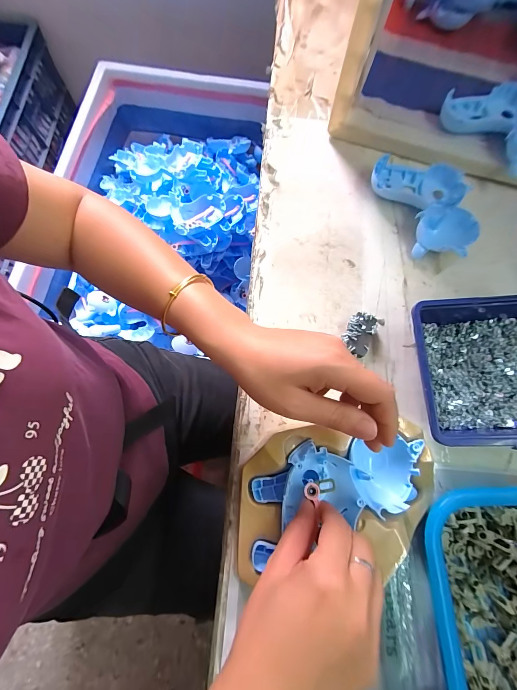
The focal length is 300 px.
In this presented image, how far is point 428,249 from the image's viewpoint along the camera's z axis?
37.5 cm

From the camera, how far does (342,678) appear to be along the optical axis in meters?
0.165

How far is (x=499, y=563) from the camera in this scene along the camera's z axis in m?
0.272

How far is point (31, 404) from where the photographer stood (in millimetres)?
165

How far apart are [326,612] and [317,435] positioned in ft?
0.410

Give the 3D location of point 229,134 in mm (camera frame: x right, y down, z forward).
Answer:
(-98, -713, 1020)

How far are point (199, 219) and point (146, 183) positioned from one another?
14.9cm

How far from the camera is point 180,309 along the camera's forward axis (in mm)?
241

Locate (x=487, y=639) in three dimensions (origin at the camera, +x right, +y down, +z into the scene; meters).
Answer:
(0.205, 0.263, 0.269)

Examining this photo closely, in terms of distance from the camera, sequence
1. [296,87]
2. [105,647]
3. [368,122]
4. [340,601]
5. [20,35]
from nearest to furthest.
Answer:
[340,601] < [368,122] < [296,87] < [105,647] < [20,35]

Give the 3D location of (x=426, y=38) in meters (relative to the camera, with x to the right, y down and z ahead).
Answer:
(0.262, -0.479, 0.470)

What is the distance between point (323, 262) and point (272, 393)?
0.774ft

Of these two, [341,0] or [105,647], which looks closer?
[341,0]

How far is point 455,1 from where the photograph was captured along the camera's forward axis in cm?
43.4

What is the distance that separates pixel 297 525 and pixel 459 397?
8.30 inches

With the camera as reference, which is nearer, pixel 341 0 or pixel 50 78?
pixel 341 0

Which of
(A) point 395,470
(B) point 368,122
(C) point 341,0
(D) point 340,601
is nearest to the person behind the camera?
(D) point 340,601

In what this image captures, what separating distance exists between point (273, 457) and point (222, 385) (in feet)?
0.804

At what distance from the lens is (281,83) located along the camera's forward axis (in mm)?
466

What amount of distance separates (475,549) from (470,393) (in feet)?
0.475

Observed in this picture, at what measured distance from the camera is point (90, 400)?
9.60 inches

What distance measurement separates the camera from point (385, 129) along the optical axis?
42.0cm

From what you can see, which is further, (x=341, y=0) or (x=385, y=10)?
(x=341, y=0)
